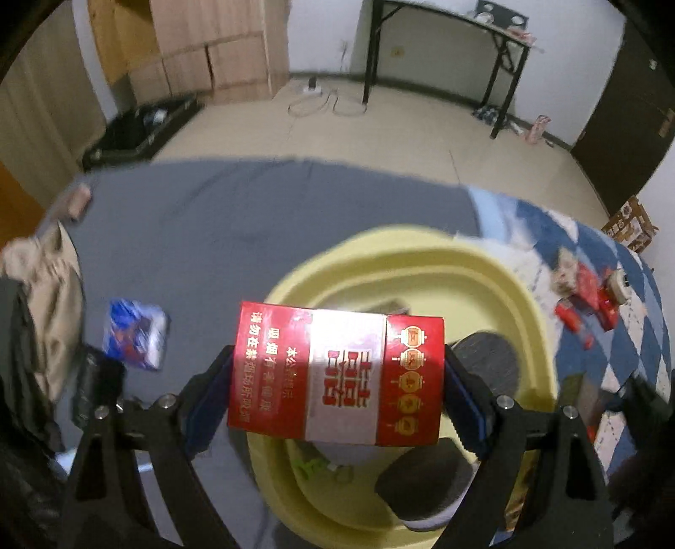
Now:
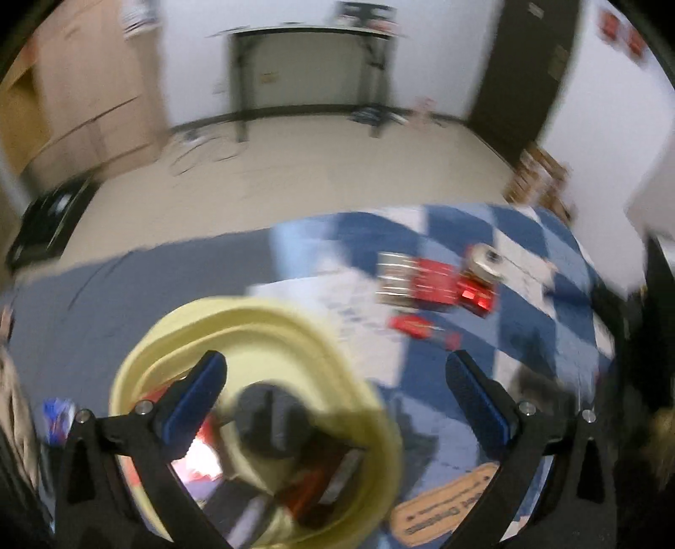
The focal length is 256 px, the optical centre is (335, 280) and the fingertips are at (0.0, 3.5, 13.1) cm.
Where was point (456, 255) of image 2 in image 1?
[595, 270]
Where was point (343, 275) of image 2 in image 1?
[529, 254]
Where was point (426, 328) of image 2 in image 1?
[577, 323]
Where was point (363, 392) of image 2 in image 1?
[550, 363]
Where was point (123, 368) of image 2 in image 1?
[294, 278]
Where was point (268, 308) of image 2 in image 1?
[487, 259]
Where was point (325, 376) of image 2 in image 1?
[521, 343]
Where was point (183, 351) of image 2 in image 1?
[384, 279]
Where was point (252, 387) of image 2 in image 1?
[483, 335]
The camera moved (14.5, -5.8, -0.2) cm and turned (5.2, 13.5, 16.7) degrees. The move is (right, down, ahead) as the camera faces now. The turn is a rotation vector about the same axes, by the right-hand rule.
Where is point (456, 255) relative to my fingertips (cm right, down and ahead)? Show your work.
Same point in image 1: (595, 270)
Lens distortion: too large to triangulate
Depth ≈ 31.8 cm
Right of the camera ≈ 16.4 cm
Down from the camera ≈ -3.4 cm
Offset = (right, down, depth) - fingertips = (16.4, -3.4, 31.8) - (0.0, 3.5, 13.1) = (16.4, -6.9, 18.7) cm
If I closed now, would that point be between the fingertips? no
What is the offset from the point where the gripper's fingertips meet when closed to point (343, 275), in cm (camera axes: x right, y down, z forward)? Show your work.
Same point in image 1: (529, 254)
Lens distortion: too large to triangulate
Depth ≈ 29.2 cm
Right of the camera = (x - centre x) * depth / focal length = (343 - 335) * 29.2 / 256 = 0.9 cm
Down from the camera = (y - centre y) * depth / focal length = (275 - 280) * 29.2 / 256 = -0.6 cm
Offset = (right, down, depth) - fingertips = (0.9, -0.6, 29.2) - (0.0, 3.5, 13.1) = (0.9, -4.1, 16.1) cm
If I closed now, would that point be between the fingertips? no
